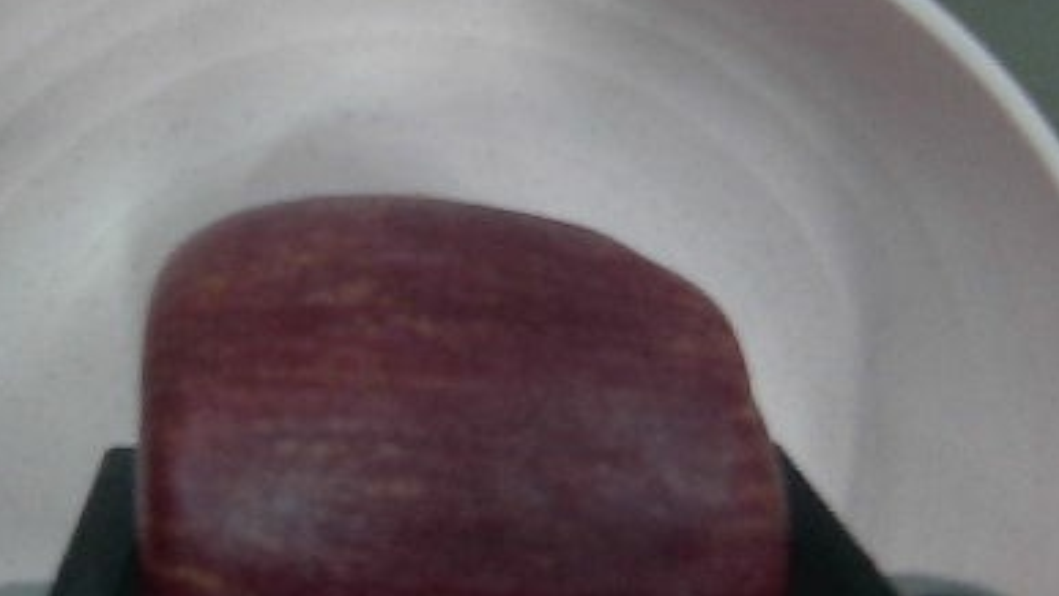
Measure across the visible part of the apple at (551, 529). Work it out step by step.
Actual span ~ 6.3 cm
Edge pixels: (138, 529), (786, 529)
Span in the image = 786 - 138 = 648 px
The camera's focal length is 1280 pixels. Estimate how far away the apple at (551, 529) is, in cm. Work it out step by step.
Depth = focal length * actual span / span in the image = 1280 * 6.3 / 648 = 12.4 cm
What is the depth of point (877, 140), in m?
0.16
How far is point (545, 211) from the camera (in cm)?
17.5
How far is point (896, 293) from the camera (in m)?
0.17
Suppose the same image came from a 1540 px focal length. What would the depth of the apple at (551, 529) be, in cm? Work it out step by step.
Depth = focal length * actual span / span in the image = 1540 * 6.3 / 648 = 15.0 cm
